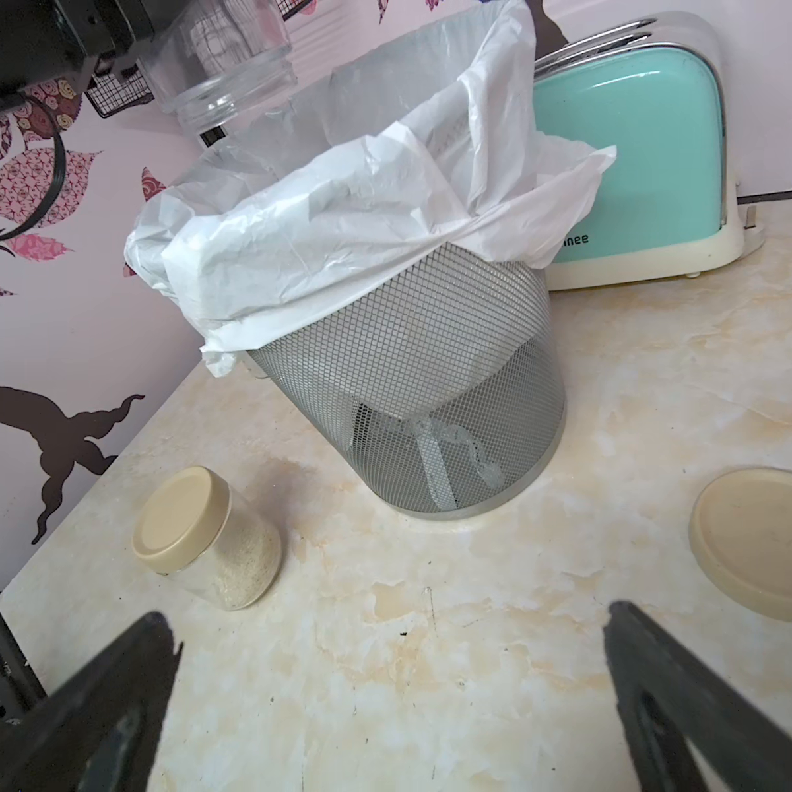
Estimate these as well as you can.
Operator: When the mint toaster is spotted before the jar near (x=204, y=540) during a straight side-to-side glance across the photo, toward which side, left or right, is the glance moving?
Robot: left
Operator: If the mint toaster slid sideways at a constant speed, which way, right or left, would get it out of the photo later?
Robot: left
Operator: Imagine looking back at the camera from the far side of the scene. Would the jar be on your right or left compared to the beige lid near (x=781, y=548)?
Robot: right
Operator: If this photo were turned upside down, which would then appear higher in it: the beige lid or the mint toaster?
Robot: the beige lid
